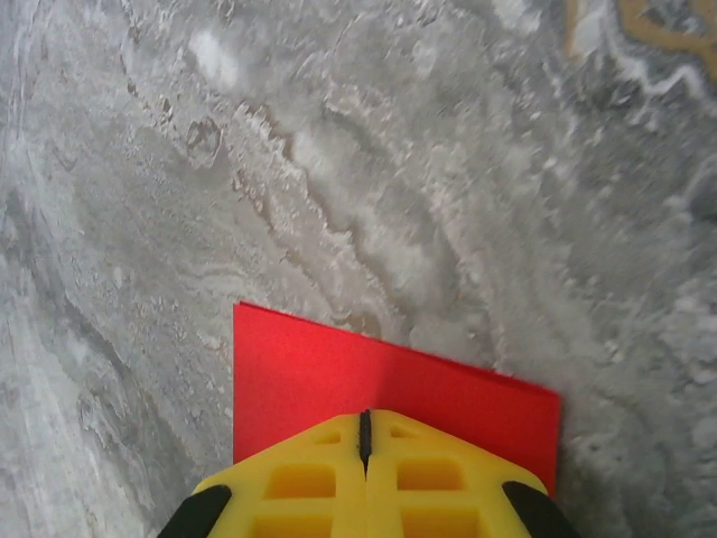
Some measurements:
Prompt: Does the spot at column 417, row 454 lie farther from the camera than the spot at column 244, row 280? Return JSON.
Response: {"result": false}

Prompt: Nearer to camera: the spot at column 238, row 253, or the spot at column 484, row 129? Return JSON.
Response: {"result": "spot at column 484, row 129"}

Prompt: The spot at column 443, row 355 from the spot at column 176, row 494, distance in metres? Return JSON.
Response: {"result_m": 0.141}

Prompt: Depth to the spot at column 176, row 494, please. [metres] Return JSON.
Response: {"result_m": 0.169}

Prompt: In the actual world, the spot at column 244, row 280 is how far from the spot at column 417, row 454 in metres? Return JSON.
Response: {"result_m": 0.077}

Prompt: How far off is the spot at column 443, row 355 from whoever took this picture in metres? Return JSON.
Response: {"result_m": 0.085}

Prompt: Check whether the distance from the camera to the spot at column 582, row 116 is below 0.12 m. Return JSON.
Response: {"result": true}

